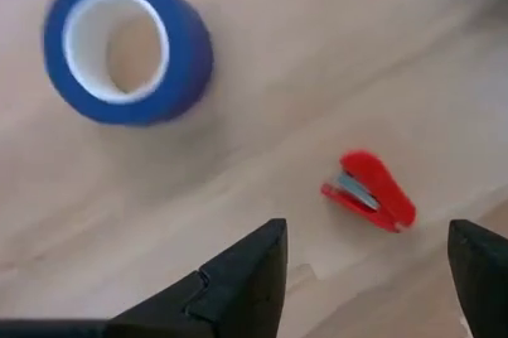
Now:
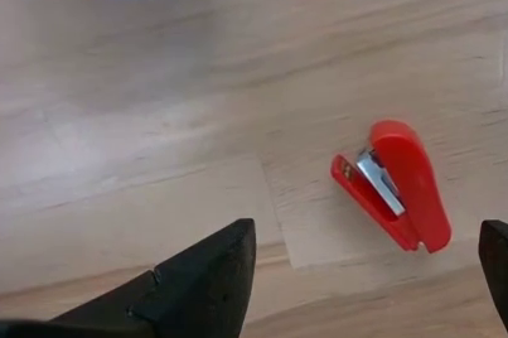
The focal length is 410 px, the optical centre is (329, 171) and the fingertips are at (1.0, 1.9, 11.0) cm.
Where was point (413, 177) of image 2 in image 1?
[375, 176]
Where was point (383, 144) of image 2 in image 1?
[349, 160]
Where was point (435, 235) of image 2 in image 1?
[404, 213]
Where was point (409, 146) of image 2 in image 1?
[366, 157]
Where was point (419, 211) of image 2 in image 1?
[388, 200]
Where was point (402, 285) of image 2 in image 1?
[404, 270]
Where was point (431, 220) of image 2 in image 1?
[398, 203]
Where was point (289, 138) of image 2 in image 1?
[288, 182]
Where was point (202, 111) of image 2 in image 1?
[226, 181]
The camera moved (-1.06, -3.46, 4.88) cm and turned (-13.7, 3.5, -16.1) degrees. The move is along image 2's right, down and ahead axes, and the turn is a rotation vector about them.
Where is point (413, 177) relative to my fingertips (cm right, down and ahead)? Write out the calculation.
Same point in image 1: (375, 176)
Lens distortion: small
With the camera's turn undone = (375, 176) rotated by (13.7, -3.5, 16.1) degrees = (361, 87)
Shift in y = 87 - 177 = -90 px
Pixels from centre = 87 - 171 = -84 px
Depth = (focal length * move down - pixels from centre * move ahead) / shift = (410 * (-3.46) - (-84) * 4.88) / (-90) = (-1418.6 - (-409.92)) / (-90) = -1008.68 / (-90) = 11.2 cm
Right of the camera = (x - centre x) * depth / focal length = (413 - 329) * 11.2 / 410 = 2.3 cm
Down from the camera = (y - centre y) * depth / focal length = (177 - 171) * 11.2 / 410 = 0.2 cm
From the fingertips = (right, down, depth) - fingertips = (2.3, 0.2, 11.2) - (1.0, 1.9, 11.0) = (1.3, -1.7, 0.2) cm
Between the fingers? maybe
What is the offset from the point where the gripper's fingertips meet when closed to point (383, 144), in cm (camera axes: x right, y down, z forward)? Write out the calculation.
Same point in image 1: (349, 160)
Lens distortion: small
With the camera's turn undone = (349, 160) rotated by (13.7, -3.5, 16.1) degrees = (341, 63)
Shift in y = 63 - 144 = -81 px
Pixels from centre = 63 - 171 = -108 px
Depth = (focal length * move down - pixels from centre * move ahead) / shift = (410 * (-3.46) - (-108) * 4.88) / (-81) = (-1418.6 - (-527.04)) / (-81) = -891.56 / (-81) = 11.0 cm
Right of the camera = (x - centre x) * depth / focal length = (383 - 329) * 11.0 / 410 = 1.4 cm
Down from the camera = (y - centre y) * depth / focal length = (144 - 171) * 11.0 / 410 = -0.7 cm
From the fingertips = (right, down, depth) - fingertips = (1.4, -0.7, 11.0) - (1.0, 1.9, 11.0) = (0.4, -2.6, 0.0) cm
Between the fingers? no
